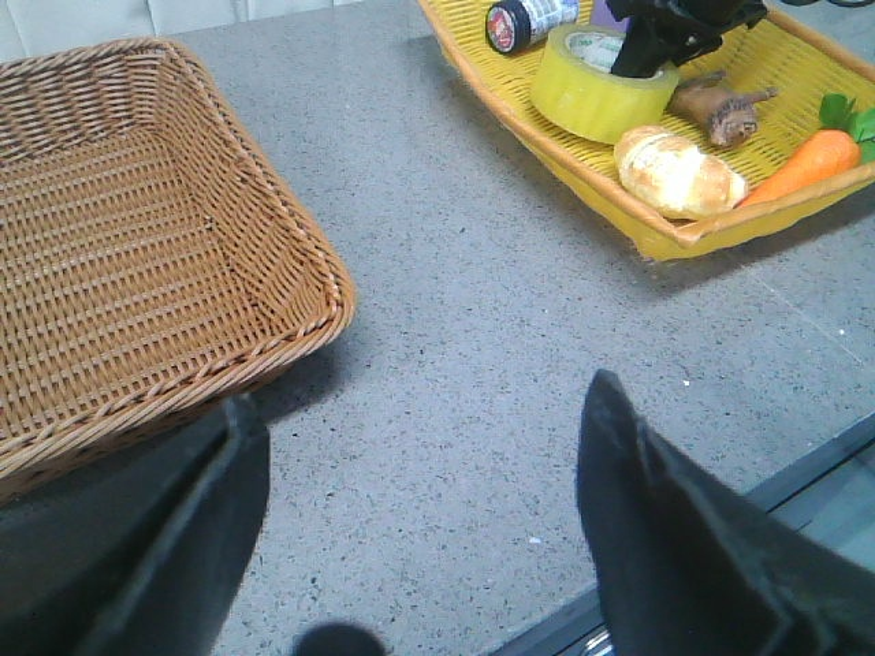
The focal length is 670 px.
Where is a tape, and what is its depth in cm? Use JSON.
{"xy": [594, 103], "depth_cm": 51.5}
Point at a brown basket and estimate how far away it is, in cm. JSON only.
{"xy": [168, 276], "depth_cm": 41.2}
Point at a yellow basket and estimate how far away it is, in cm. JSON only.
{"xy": [785, 55], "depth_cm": 57.8}
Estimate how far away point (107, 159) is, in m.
0.492
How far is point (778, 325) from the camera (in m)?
0.427
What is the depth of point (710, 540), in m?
0.075
